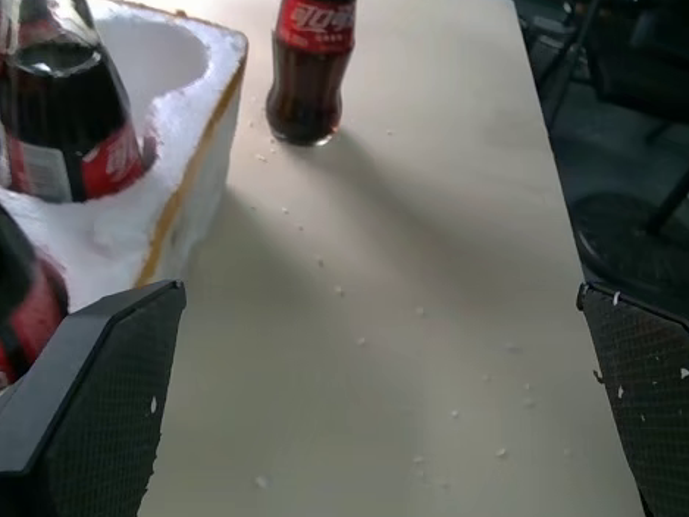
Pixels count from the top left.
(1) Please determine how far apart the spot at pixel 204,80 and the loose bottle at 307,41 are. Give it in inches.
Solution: 4.7
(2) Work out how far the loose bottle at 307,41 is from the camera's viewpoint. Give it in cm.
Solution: 36.7
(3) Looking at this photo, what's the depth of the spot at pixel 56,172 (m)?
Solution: 0.212
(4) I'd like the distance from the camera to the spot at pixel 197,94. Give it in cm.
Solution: 26.2
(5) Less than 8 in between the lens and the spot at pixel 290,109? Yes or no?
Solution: no
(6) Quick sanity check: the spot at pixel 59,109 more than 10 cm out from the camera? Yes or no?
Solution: yes
